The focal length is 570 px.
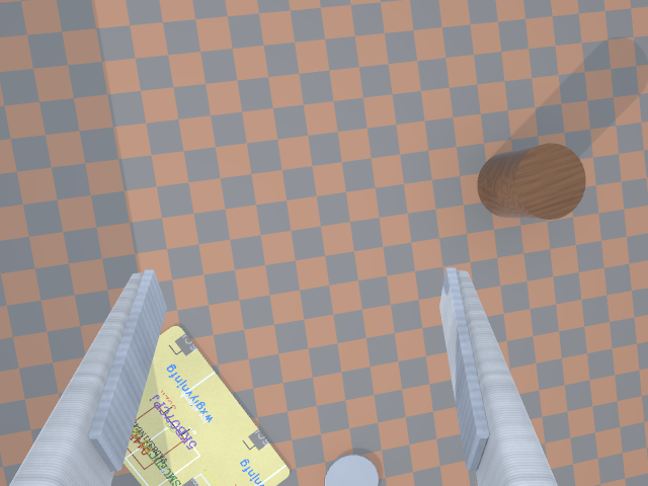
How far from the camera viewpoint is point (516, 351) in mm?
268

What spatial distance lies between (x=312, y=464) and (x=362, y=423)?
0.096ft

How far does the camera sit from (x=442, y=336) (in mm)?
263

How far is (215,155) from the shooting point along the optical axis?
0.244 metres

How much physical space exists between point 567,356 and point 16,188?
258mm

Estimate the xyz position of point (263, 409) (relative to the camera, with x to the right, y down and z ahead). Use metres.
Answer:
(-0.027, 0.074, 0.254)

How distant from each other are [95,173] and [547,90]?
0.205 metres

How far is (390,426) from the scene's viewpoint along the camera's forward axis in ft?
0.860

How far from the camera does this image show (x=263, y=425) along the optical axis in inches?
10.00

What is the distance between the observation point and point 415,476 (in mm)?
265

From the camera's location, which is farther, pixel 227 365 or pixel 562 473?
pixel 562 473

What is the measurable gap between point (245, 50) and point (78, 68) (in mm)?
68

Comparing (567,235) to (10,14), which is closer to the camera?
(10,14)

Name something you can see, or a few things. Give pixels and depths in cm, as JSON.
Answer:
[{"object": "coin", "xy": [351, 472], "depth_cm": 25.9}, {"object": "cylinder", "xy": [533, 182], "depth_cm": 22.4}, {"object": "card", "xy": [195, 426], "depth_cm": 24.9}]

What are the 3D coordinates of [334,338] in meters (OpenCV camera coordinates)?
(0.005, 0.043, 0.256)

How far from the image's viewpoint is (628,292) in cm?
27.4

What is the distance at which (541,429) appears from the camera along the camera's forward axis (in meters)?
0.273
